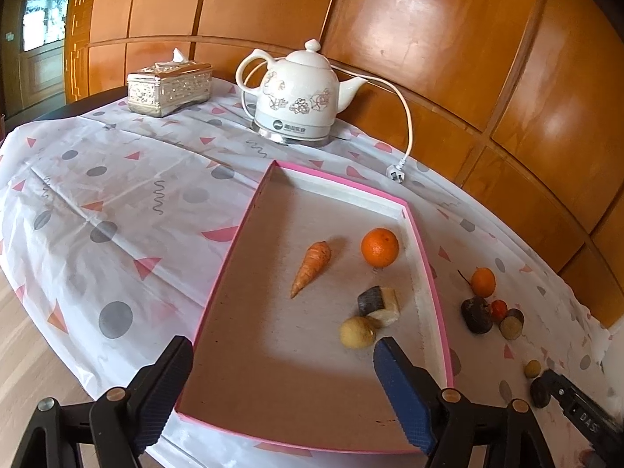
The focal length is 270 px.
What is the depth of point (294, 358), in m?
0.186
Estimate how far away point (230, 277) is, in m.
0.218
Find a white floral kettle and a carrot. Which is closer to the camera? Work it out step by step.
White floral kettle: at (298, 96), depth ≈ 37.7 cm
Carrot: at (311, 267), depth ≈ 23.0 cm
Compare the depths: 23.0 < 37.7
Closer to the camera: carrot
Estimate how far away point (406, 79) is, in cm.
39.6
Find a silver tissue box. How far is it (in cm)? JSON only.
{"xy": [169, 87], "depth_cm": 41.8}
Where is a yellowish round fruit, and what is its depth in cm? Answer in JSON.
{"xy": [357, 332], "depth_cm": 18.5}
